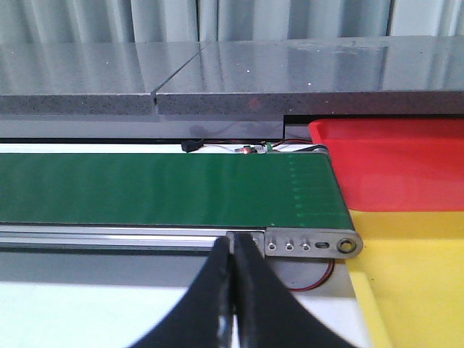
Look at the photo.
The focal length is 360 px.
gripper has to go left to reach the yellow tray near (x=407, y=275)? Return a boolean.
false
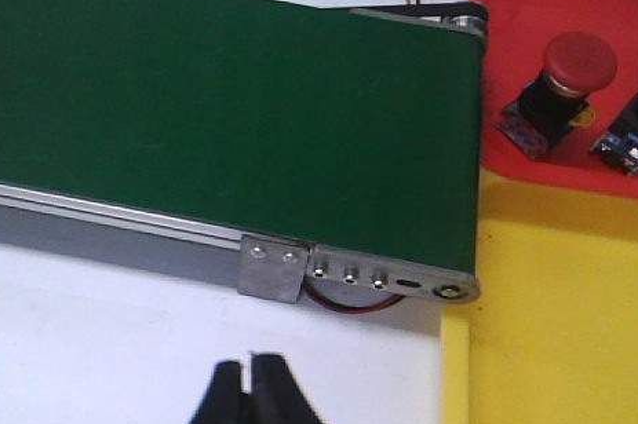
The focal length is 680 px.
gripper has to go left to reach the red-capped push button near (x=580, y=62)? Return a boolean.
false
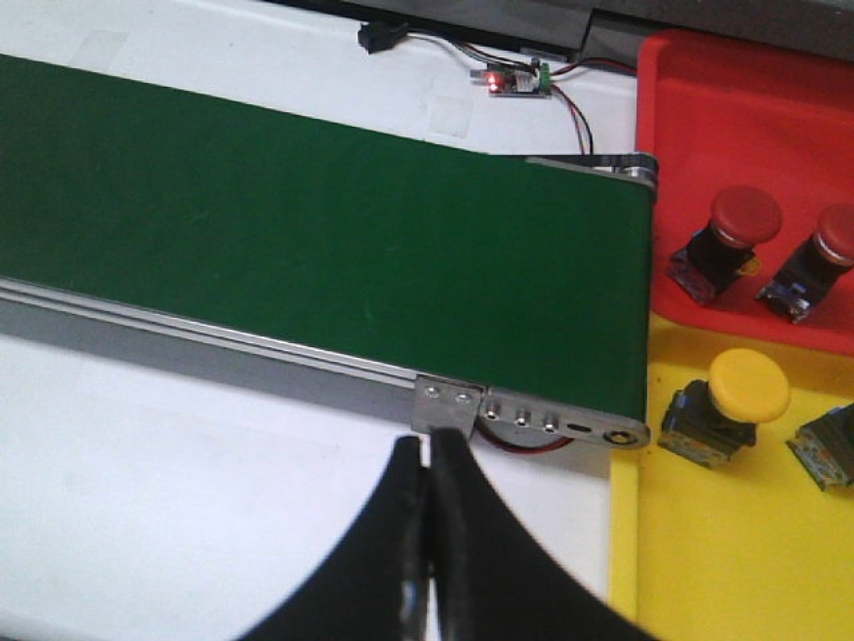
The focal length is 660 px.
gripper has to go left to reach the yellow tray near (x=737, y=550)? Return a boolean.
false
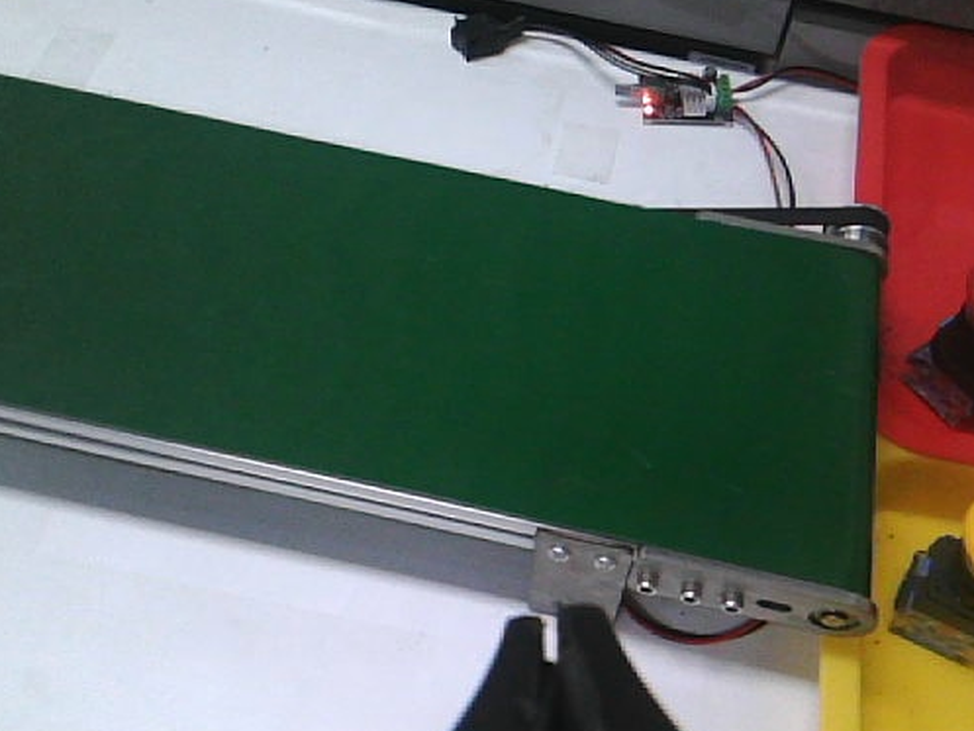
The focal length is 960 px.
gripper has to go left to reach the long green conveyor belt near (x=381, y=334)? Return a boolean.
true
